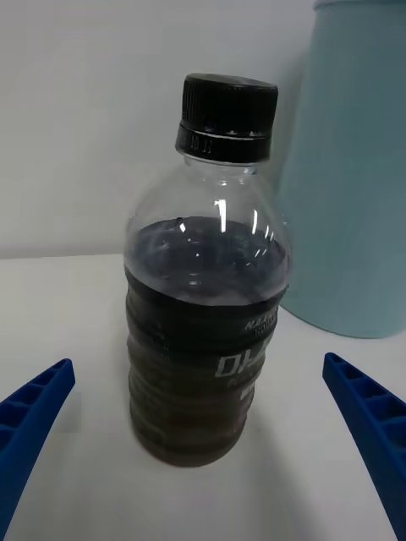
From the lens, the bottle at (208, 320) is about 11.3 cm away.
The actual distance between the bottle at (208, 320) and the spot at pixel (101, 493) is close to 11.6 cm.
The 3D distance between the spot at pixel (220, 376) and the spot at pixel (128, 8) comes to 27.3 cm.
